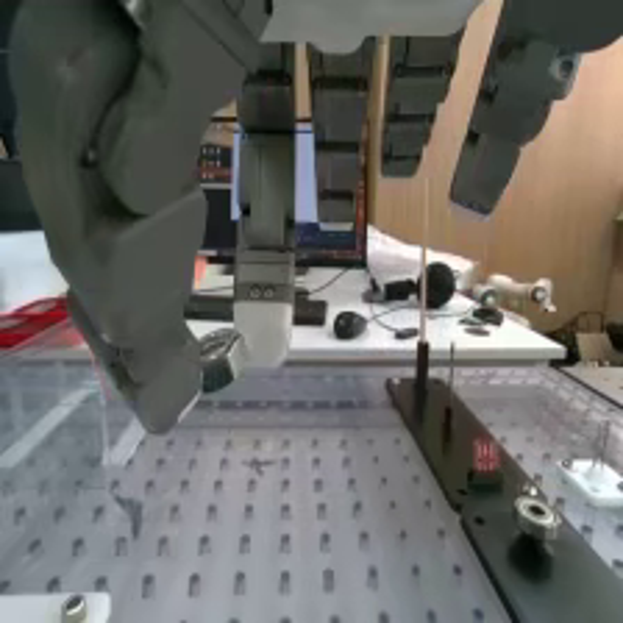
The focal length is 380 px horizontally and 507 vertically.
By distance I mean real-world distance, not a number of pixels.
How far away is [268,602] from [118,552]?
0.303ft

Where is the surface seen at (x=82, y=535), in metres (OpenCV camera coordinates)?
(-0.140, 0.102, 0.226)

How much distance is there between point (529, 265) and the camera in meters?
2.784

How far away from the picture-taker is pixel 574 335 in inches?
110.85

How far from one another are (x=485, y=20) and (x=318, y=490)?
2.959m

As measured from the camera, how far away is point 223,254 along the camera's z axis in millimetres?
1107

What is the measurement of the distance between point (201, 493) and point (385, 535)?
126mm

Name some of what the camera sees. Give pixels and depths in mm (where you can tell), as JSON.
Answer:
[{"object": "small red block", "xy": [485, 457], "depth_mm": 278}, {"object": "metal nut", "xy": [218, 360]}]

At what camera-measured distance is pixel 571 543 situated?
0.227 meters

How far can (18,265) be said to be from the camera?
99.2 centimetres

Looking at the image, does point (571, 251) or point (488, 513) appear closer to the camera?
point (488, 513)

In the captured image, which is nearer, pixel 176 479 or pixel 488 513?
pixel 488 513

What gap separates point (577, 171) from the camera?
107.87 inches

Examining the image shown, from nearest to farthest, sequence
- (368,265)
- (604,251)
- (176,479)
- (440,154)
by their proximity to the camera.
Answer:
1. (176,479)
2. (368,265)
3. (440,154)
4. (604,251)

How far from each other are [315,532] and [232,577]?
0.055m

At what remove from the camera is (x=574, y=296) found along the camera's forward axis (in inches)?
112.86

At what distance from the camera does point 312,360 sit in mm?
767

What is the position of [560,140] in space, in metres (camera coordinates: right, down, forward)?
(1.747, -0.914, 2.693)
